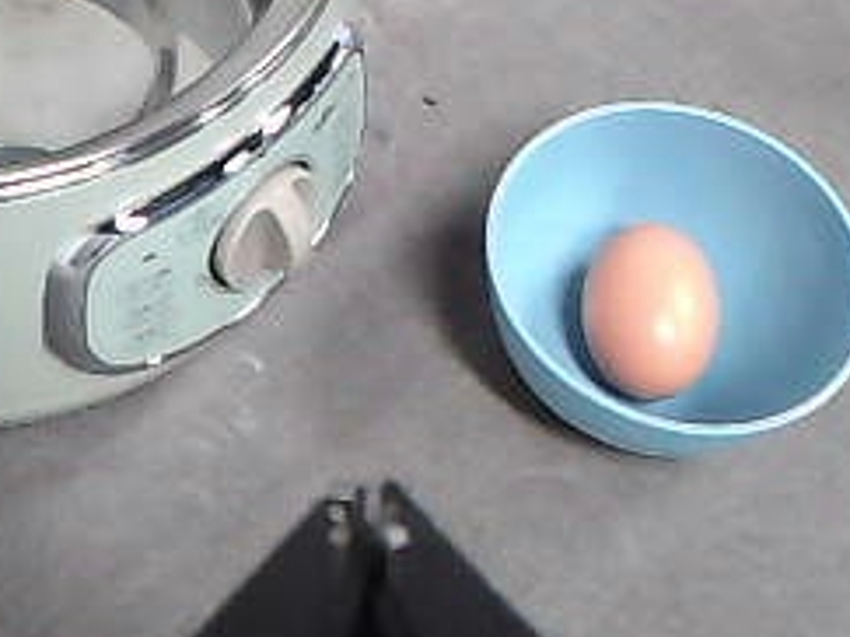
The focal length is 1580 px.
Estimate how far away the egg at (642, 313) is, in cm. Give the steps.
Physical size ≈ 4.2 cm
Opposite edges: (582, 313), (718, 313)
Size in pixels = 718 − 582 = 136 px
Distance = focal length × physical size / size in pixels = 1580 × 4.2 / 136 = 48.8 cm
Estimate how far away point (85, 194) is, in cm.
39.0
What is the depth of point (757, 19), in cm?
61.7
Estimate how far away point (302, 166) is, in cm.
44.5
